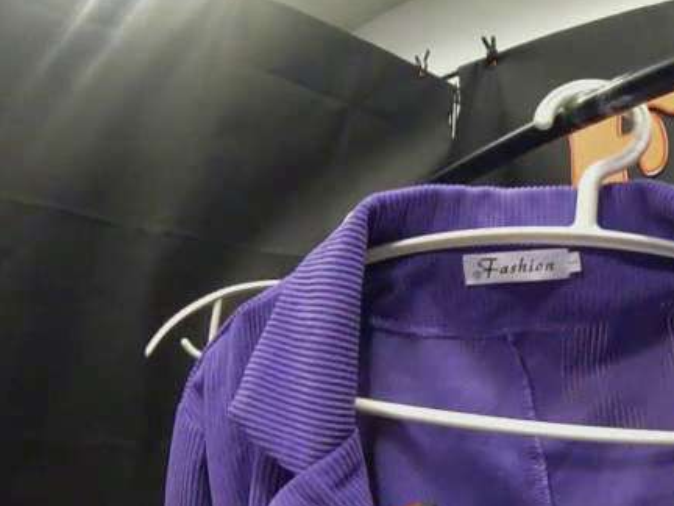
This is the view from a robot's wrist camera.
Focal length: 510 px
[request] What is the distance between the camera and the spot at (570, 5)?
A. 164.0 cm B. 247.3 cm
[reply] A
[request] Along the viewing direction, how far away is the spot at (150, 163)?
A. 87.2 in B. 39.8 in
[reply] B
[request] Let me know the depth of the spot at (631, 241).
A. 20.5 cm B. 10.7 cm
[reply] A
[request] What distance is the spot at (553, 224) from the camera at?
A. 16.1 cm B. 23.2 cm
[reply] B
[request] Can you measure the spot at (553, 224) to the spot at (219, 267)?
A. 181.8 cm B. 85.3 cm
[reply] B
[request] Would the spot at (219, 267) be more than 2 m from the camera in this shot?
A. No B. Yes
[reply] A
